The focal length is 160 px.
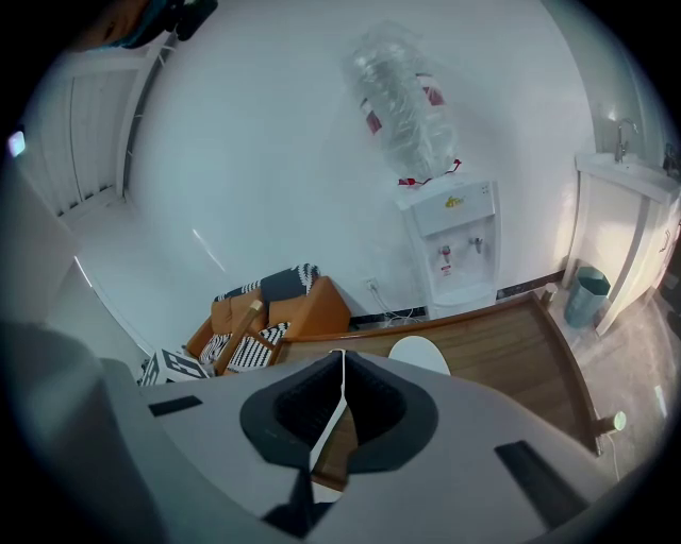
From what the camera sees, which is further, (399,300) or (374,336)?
(399,300)

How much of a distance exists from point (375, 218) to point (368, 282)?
0.397 metres

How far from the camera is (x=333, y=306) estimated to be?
99.0 centimetres

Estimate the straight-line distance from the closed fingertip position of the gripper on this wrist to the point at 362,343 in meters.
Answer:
0.261

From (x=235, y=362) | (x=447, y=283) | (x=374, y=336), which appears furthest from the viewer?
(x=235, y=362)

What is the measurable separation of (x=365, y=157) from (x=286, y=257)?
737 millimetres

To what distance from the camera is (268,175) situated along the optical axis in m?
0.715

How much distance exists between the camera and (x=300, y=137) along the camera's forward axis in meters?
0.577

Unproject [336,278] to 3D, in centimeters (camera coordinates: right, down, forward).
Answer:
(-4.6, 3.5, 102.4)

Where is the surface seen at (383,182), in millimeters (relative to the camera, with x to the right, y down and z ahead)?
(171, -394, 627)

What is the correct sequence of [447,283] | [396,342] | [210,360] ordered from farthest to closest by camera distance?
[210,360], [447,283], [396,342]

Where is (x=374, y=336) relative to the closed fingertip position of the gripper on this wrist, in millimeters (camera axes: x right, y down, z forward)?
(74, 87, 232)

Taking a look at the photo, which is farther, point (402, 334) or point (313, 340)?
point (313, 340)

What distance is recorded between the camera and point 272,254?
3.360 ft

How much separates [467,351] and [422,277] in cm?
33.7

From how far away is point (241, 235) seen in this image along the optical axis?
994 mm

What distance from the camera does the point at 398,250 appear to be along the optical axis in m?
0.801

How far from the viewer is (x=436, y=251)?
471mm

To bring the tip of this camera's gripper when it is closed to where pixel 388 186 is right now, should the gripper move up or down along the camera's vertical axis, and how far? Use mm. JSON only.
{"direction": "up", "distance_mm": 431}

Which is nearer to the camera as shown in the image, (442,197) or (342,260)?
(442,197)

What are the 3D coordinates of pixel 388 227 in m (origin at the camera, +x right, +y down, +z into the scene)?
(0.217, -0.221, 0.744)

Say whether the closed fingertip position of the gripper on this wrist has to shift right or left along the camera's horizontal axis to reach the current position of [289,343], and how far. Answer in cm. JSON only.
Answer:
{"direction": "left", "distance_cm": 15.4}

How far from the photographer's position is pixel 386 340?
1.048 feet

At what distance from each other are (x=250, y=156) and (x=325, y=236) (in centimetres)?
60.1

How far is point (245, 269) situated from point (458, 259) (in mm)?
1393

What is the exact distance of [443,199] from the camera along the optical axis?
363 mm

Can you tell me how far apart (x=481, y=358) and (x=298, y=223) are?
2.981 ft
